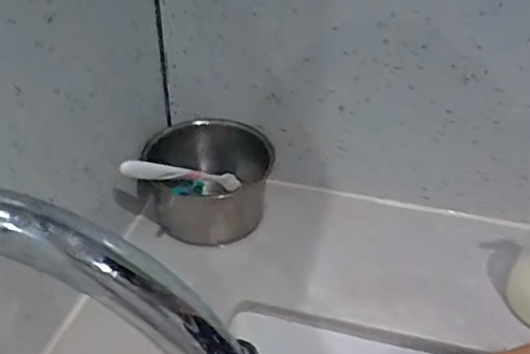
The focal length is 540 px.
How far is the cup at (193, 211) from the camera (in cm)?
59.2
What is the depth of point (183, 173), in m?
0.549
